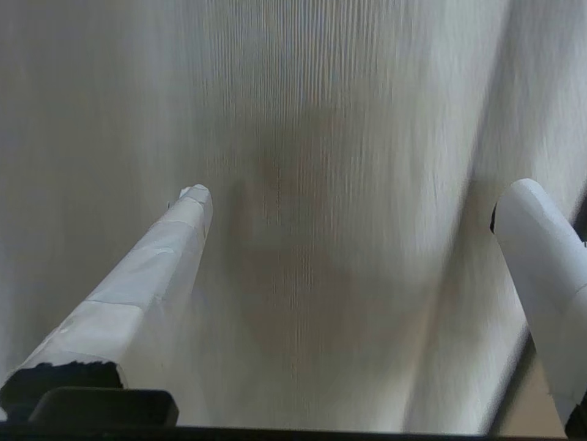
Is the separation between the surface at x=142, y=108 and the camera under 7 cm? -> No
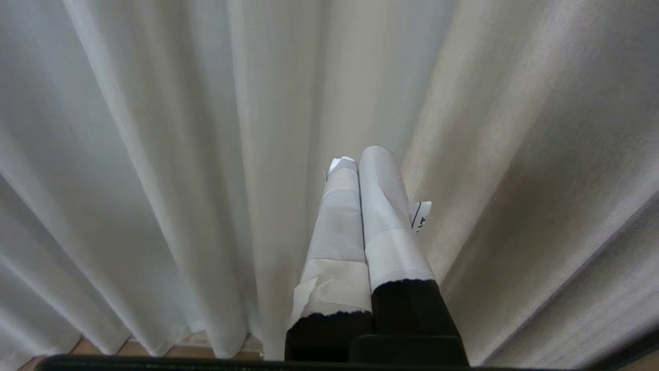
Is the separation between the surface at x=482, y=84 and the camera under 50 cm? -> Yes
